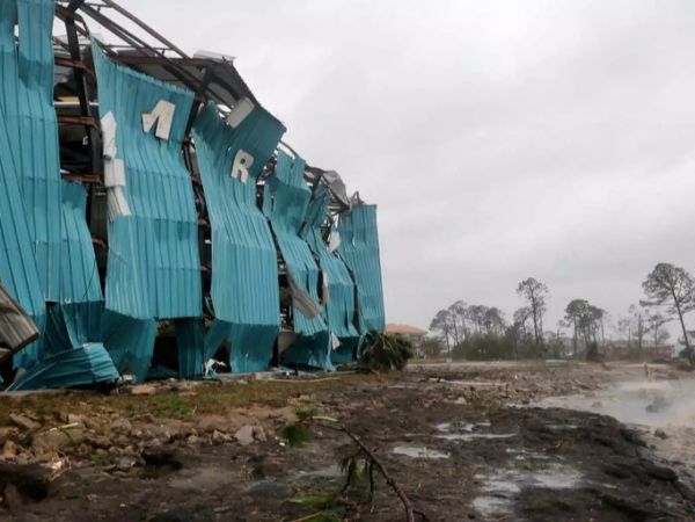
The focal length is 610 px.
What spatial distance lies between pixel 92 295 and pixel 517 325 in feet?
205

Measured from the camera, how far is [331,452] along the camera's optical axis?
6.87 metres

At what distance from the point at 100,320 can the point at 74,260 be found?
141cm

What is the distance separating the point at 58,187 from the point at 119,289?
2517 millimetres

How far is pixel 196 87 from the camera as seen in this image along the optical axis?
18.7 m

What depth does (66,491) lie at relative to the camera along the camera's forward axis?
4912mm

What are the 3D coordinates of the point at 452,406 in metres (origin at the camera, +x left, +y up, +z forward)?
(-2.13, -2.95, 12.35)

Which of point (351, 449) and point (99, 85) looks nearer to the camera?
point (351, 449)

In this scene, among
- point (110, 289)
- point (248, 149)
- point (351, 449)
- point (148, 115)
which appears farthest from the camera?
point (248, 149)

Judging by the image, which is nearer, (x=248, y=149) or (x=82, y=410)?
(x=82, y=410)

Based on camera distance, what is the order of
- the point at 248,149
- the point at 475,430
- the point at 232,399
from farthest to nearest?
the point at 248,149, the point at 232,399, the point at 475,430

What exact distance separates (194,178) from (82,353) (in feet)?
24.9

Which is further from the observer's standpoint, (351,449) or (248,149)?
(248,149)

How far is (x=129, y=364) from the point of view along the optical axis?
46.7 ft

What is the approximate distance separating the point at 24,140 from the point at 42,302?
321 centimetres

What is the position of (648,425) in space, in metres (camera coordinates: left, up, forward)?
(-5.42, -2.96, 10.85)

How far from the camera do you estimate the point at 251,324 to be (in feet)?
61.5

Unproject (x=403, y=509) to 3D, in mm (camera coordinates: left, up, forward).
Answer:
(-403, -1776, 4370)

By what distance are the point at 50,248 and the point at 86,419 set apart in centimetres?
573

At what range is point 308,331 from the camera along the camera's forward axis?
921 inches

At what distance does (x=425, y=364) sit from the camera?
1741 inches

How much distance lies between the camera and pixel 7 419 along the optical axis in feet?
25.5

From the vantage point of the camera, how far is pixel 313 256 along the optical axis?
2597 centimetres
